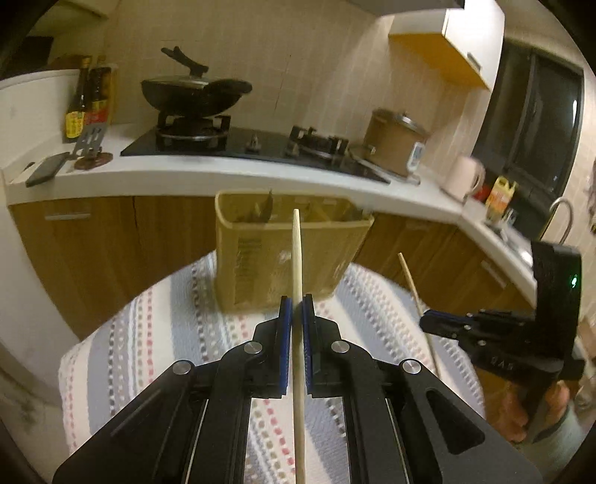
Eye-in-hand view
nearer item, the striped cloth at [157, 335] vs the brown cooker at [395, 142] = striped cloth
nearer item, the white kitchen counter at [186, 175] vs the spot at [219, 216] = spot at [219, 216]
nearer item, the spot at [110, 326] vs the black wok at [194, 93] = spot at [110, 326]
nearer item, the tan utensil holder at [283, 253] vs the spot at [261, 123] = tan utensil holder at [283, 253]
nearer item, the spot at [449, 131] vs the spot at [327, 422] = spot at [327, 422]
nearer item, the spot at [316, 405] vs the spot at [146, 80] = spot at [316, 405]
